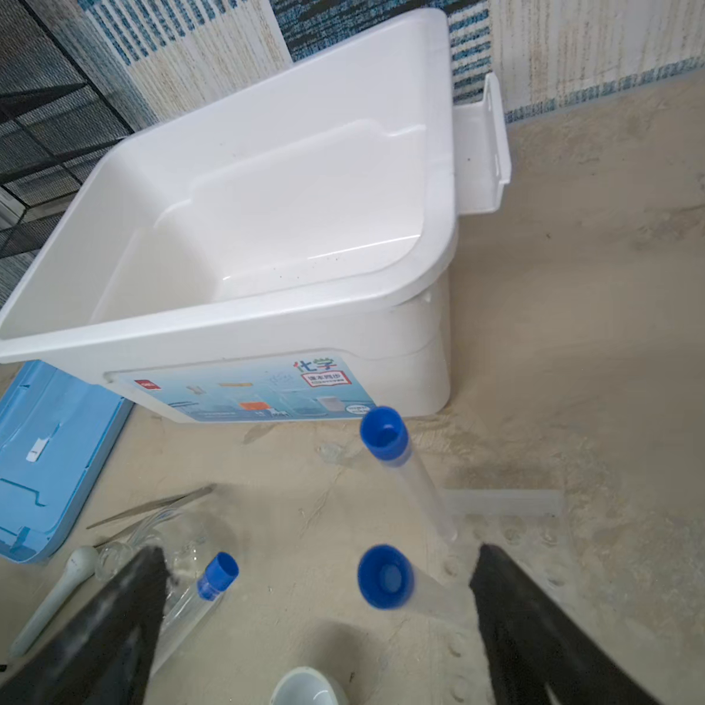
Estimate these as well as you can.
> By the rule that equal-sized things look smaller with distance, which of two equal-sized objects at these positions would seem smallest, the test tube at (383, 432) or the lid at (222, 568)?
the lid
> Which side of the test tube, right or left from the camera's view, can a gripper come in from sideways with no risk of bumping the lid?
right
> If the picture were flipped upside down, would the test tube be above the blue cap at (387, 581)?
no
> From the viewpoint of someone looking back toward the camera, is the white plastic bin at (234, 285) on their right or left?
right
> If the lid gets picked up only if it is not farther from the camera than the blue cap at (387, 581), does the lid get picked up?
no
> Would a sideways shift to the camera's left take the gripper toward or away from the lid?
toward
